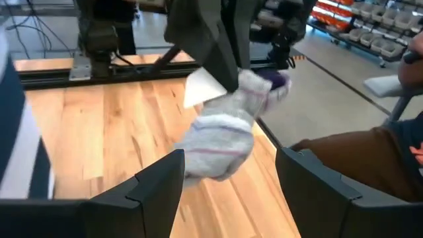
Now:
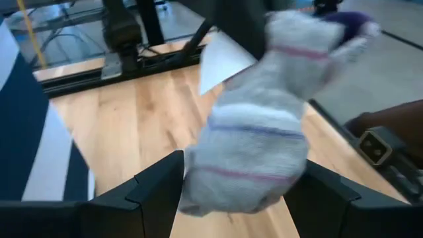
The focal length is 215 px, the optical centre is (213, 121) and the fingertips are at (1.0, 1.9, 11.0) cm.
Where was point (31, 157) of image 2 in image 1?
[6, 153]
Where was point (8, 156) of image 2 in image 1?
out of view
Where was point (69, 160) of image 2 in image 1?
[36, 156]
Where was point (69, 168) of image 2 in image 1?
[36, 165]
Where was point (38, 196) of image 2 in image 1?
[10, 193]
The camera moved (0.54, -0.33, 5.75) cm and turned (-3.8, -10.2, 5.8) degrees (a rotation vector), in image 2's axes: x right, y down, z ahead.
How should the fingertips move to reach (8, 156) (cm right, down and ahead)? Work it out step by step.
Same point in image 1: out of view, so can't triangulate
Depth ~ 16.6 cm
Right of the camera ~ -16.1 cm
Down from the camera ~ 2.8 cm
Offset = (right, down, depth) - fingertips = (-16.1, 2.8, 16.6) - (1.0, 1.9, 11.0) = (-17.1, 0.9, 5.6) cm
Between the fingers? no
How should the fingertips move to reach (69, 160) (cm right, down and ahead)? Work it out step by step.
Same point in image 1: (36, 156)
Lens distortion: small
Corrected for the turn = (36, 156) rotated by (3.8, 10.2, -5.8) degrees = (97, 152)
Shift in x = 97 - 69 = 28 px
Pixels from centre = 97 - 213 = -116 px
Depth = (focal length * move right - pixels from centre * move ahead) / shift = (215 * 0.54 - (-116) * 5.75) / 28 = (116.1 - (-667)) / 28 = 783.1 / 28 = 28.0 cm
Right of the camera ~ -19.0 cm
Down from the camera ~ 5.2 cm
Offset = (right, down, depth) - fingertips = (-19.0, 5.2, 28.0) - (1.0, 1.9, 11.0) = (-20.0, 3.3, 17.0) cm
Between the fingers? no
